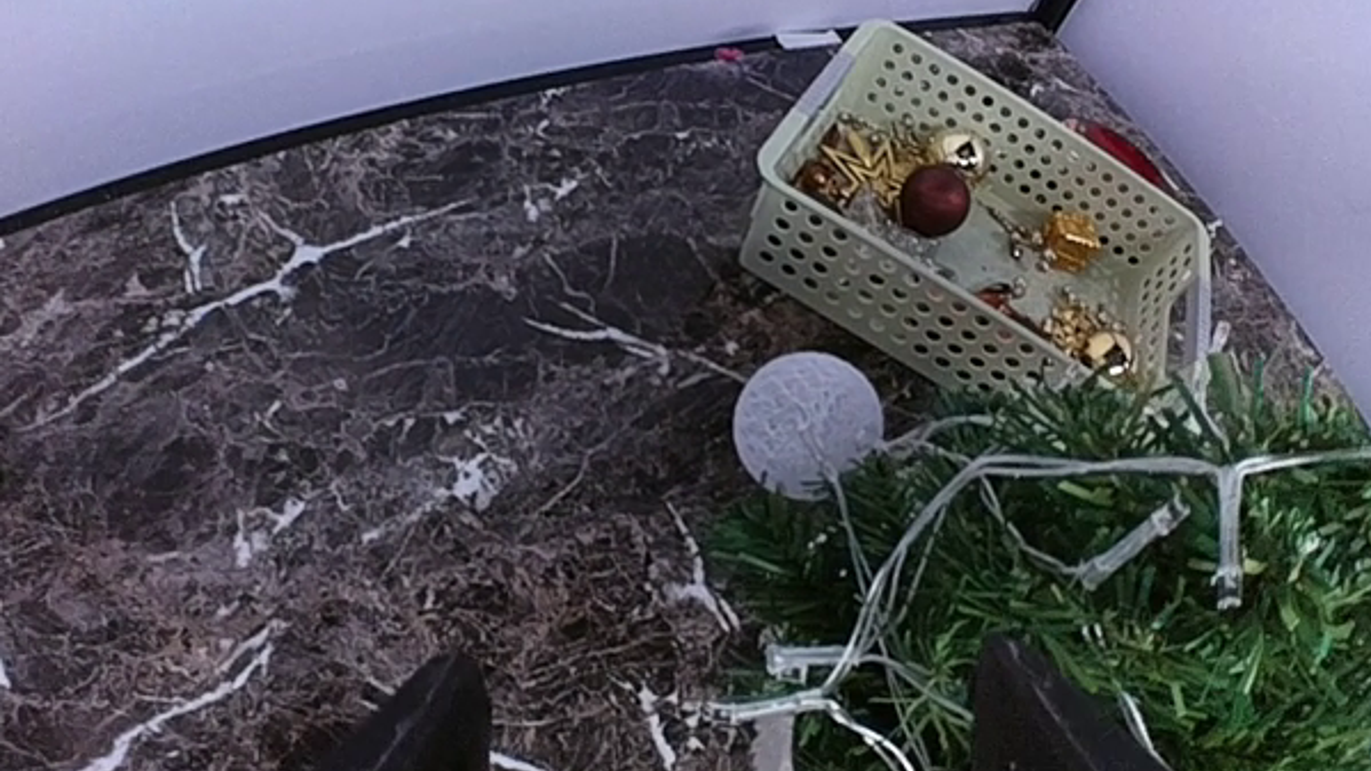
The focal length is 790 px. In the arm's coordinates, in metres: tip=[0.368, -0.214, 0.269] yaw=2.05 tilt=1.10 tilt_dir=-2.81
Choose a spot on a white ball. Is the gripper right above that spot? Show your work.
White ball: at (806, 417)
Where the gripper would land: (562, 763)
Gap right in the picture ≈ 0.057 m
Gap up in the picture ≈ 0.103 m
Picture right, in the arm's axes = (cos(yaw), sin(yaw)) = (cos(2.05), sin(2.05)) = (-0.461, 0.887)
Picture up, in the arm's axes = (-sin(yaw), cos(yaw)) = (-0.887, -0.461)
Move = gap right · picture right + gap up · picture up = 0.057 · (-0.461, 0.887) + 0.103 · (-0.887, -0.461) = (-0.118, 0.003) m
Target = tip + move = (0.368, -0.214) + (-0.118, 0.003) = (0.250, -0.211) m
Distance to move = √((-0.118)² + 0.003²) = 0.118 m
Lined up (within 0.02 m)? 0.118 ≥ 0.02, so no
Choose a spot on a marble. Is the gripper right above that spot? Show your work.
Marble: at (369, 401)
Where the gripper would land: (562, 763)
Gap right in the picture ≈ -0.109 m
Gap up in the picture ≈ 0.163 m
Picture right, in the arm's axes = (cos(yaw), sin(yaw)) = (cos(2.05), sin(2.05)) = (-0.461, 0.887)
Picture up, in the arm's axes = (-sin(yaw), cos(yaw)) = (-0.887, -0.461)
Move = gap right · picture right + gap up · picture up = -0.109 · (-0.461, 0.887) + 0.163 · (-0.887, -0.461) = (-0.094, -0.172) m
Target = tip + move = (0.368, -0.214) + (-0.094, -0.172) = (0.274, -0.386) m
Distance to move = √((-0.094)² + (-0.172)²) = 0.196 m
Lined up (within 0.02 m)? 0.196 ≥ 0.02, so no
